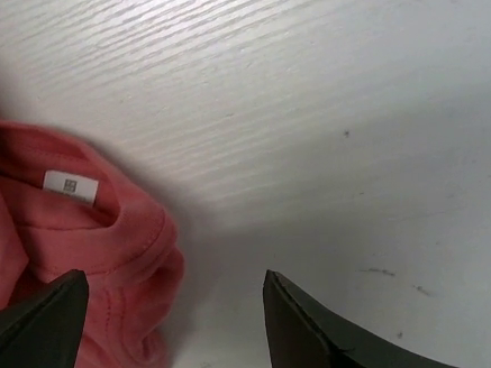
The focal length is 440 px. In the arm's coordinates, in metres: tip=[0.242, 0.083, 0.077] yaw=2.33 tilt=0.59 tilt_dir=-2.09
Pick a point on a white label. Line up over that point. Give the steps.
White label: pixel (72, 187)
Going straight down, the gripper lands at: (206, 224)
Gap right in the picture ≈ -0.065 m
Gap up in the picture ≈ 0.015 m
Picture right, in the arm's axes = (cos(yaw), sin(yaw)) = (cos(2.33), sin(2.33)) = (-0.688, 0.725)
Picture up, in the arm's axes = (-sin(yaw), cos(yaw)) = (-0.725, -0.688)
Move = gap right × picture right + gap up × picture up = -0.065 × (-0.688, 0.725) + 0.015 × (-0.725, -0.688) = (0.034, -0.057) m
Target = tip + move = (0.242, 0.083) + (0.034, -0.057) = (0.276, 0.026) m
Distance to move = √(0.034² + (-0.057)²) = 0.066 m
Lined up before moving (within 0.02 m)? 0.066 ≥ 0.02, so no
